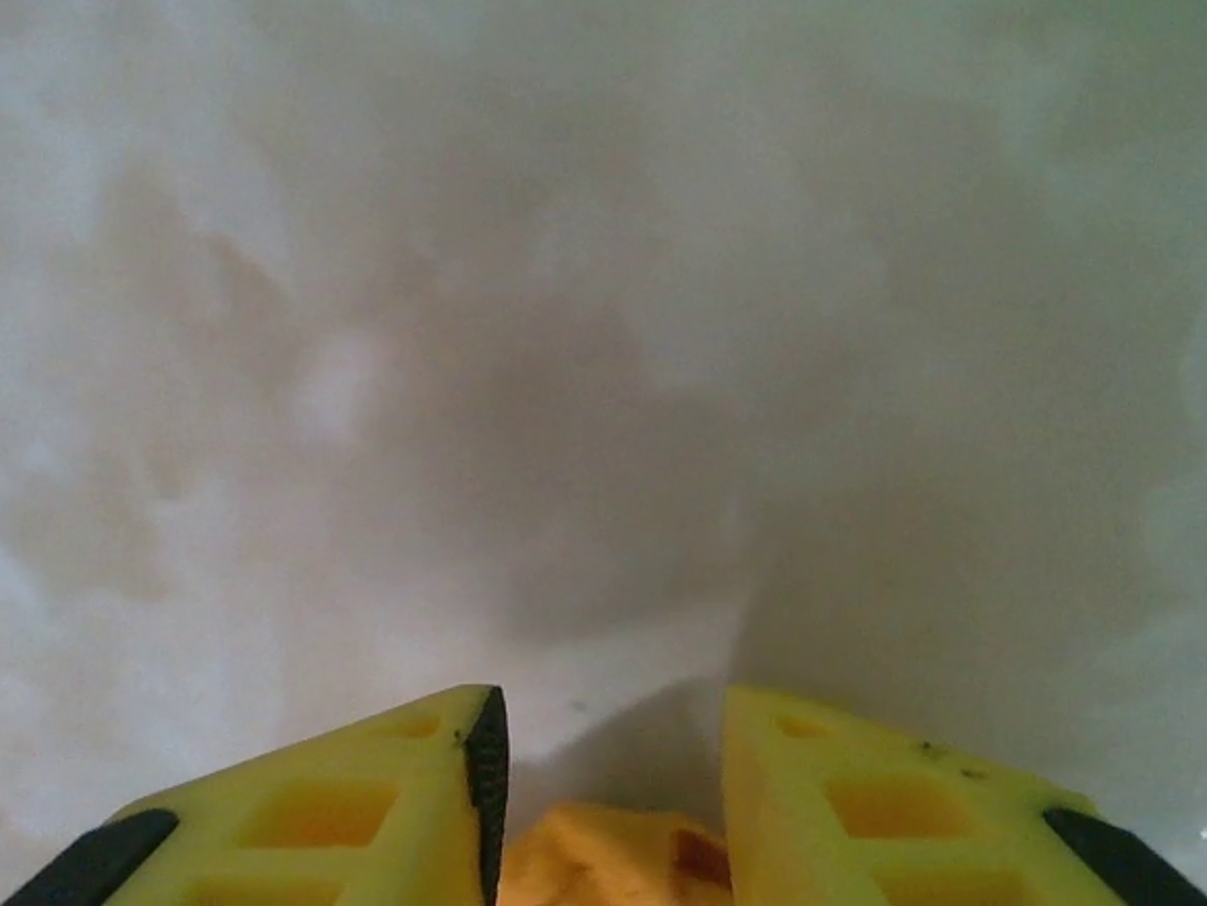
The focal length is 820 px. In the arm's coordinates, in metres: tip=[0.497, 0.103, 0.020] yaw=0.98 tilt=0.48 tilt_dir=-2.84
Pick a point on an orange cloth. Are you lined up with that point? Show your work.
Orange cloth: at (590, 855)
Going straight down, the gripper lands at: (631, 699)
Gap right in the picture ≈ -0.003 m
Gap up in the picture ≈ -0.017 m
Picture right, in the arm's axes = (cos(yaw), sin(yaw)) = (cos(0.98), sin(0.98)) = (0.557, 0.830)
Picture up, in the arm's axes = (-sin(yaw), cos(yaw)) = (-0.830, 0.557)
Move = gap right * picture right + gap up * picture up = -0.003 * (0.557, 0.830) + (-0.017) * (-0.830, 0.557) = (0.012, -0.012) m
New position = tip + move = (0.497, 0.103) + (0.012, -0.012) = (0.509, 0.091) m
Length of the move = sqrt(0.012^2 + (-0.012)^2) = 0.017 m
Lined up (within 0.02 m)? 0.017 < 0.02, so yes
